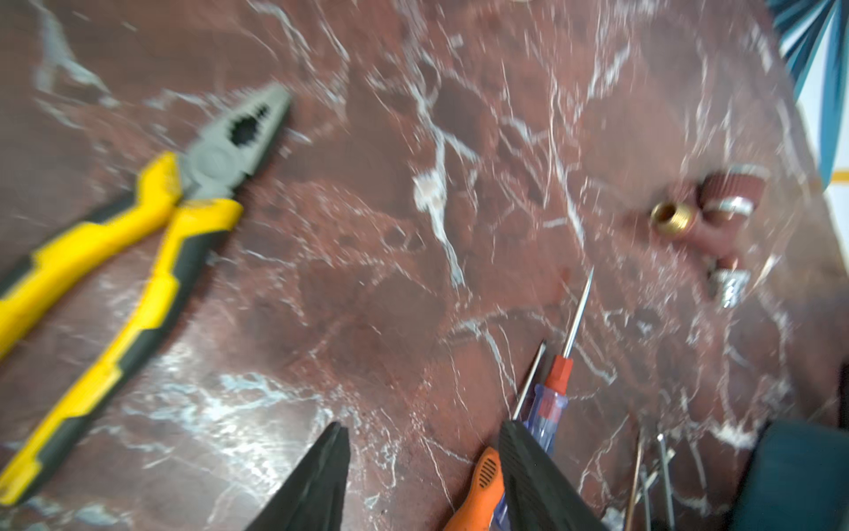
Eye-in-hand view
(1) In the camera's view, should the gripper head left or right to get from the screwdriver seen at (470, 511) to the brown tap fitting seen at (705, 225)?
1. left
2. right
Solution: 2. right
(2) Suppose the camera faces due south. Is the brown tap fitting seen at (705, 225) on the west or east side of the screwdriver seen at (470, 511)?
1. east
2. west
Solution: 2. west
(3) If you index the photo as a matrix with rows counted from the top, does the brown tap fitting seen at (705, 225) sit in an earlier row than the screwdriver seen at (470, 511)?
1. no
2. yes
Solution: 2. yes
